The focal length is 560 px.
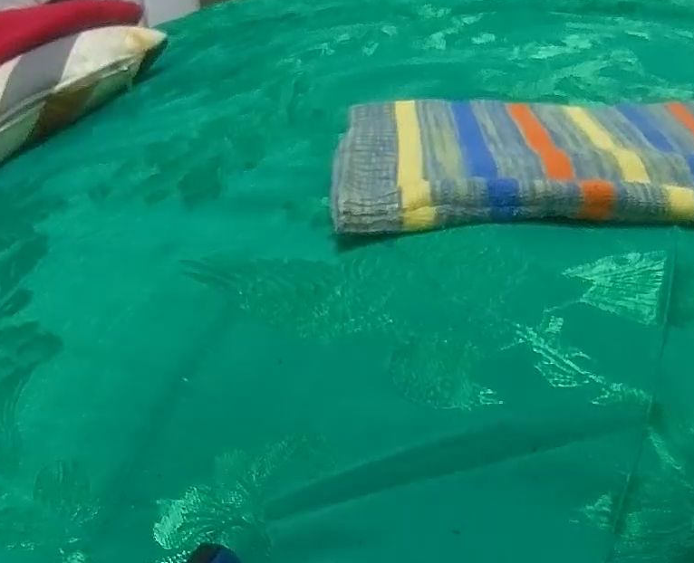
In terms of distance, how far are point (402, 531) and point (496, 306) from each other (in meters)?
0.06

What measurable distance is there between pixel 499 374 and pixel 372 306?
0.04 meters

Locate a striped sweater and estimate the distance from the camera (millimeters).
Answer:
[665,176], 165 millimeters

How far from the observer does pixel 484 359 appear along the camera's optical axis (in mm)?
119

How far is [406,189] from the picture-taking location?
6.81 inches

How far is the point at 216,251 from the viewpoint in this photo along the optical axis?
0.17 metres

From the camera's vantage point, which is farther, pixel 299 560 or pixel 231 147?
pixel 231 147

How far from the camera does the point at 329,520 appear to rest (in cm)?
9.4

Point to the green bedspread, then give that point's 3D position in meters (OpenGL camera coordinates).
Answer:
(391,385), at (0.009, -0.022, -0.117)

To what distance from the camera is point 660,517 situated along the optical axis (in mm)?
81

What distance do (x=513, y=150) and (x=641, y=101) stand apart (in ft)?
0.37

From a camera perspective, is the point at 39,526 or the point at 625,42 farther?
the point at 625,42

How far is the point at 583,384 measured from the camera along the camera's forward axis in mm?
108

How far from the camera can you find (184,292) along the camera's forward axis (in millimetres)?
158

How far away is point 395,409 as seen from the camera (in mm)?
111

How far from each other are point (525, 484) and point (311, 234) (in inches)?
4.11

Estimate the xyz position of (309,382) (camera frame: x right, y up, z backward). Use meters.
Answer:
(-0.009, -0.022, -0.122)

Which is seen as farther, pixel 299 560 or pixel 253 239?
pixel 253 239

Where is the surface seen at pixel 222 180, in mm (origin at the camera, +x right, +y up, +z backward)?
(-51, 41, -219)
